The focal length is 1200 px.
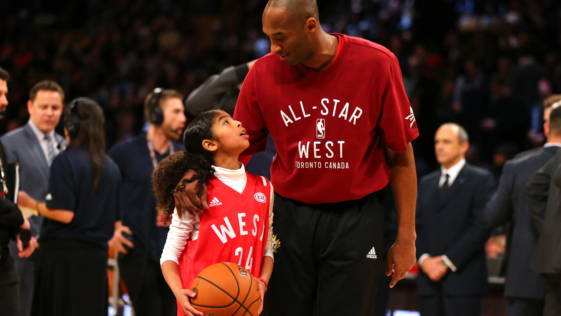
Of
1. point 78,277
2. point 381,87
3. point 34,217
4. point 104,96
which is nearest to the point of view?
point 381,87

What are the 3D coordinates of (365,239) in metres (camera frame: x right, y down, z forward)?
(0.36, 0.34, 5.00)

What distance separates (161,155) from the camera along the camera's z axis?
34.4 feet

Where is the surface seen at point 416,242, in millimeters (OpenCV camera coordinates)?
(1326, 819, 11641)

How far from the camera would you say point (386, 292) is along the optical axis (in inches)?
380

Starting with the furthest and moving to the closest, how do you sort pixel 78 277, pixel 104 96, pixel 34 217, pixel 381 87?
pixel 104 96, pixel 34 217, pixel 78 277, pixel 381 87

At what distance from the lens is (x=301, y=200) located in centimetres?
506

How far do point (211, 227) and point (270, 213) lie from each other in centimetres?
33

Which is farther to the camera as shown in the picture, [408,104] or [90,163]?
[90,163]

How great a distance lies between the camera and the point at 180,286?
5055 millimetres

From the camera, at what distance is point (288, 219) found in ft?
17.0

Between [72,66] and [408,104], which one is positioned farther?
[72,66]

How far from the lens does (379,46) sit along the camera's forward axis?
5.09 m

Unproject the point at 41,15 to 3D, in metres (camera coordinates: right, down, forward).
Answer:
(-6.42, -3.82, 32.19)

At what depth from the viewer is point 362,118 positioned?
4.88 meters

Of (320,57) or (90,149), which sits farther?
(90,149)

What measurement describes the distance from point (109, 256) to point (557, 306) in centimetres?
582

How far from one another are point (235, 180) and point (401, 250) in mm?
851

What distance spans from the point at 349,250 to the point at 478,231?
6.25m

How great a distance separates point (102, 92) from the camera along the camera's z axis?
26.7 metres

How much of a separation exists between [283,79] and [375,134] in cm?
47

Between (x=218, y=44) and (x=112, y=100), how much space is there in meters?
2.89

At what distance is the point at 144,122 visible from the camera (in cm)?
2489
